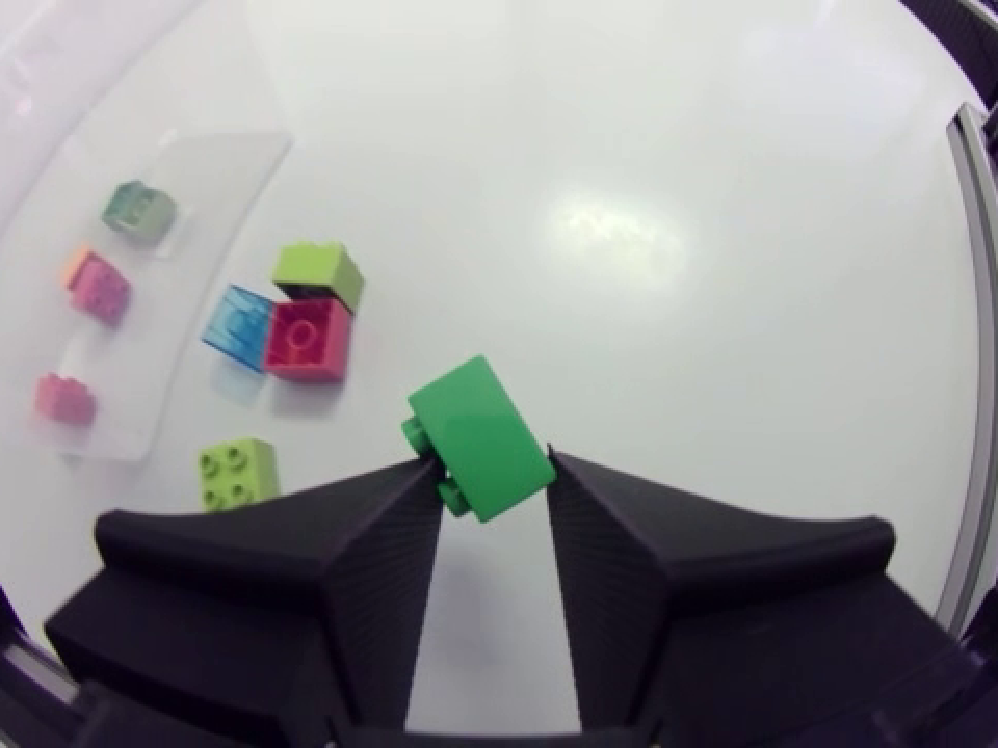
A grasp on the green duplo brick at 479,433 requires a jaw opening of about 1.8 cm.
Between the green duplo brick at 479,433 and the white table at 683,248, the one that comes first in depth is the green duplo brick.
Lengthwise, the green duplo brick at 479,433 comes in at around 3.0 cm.
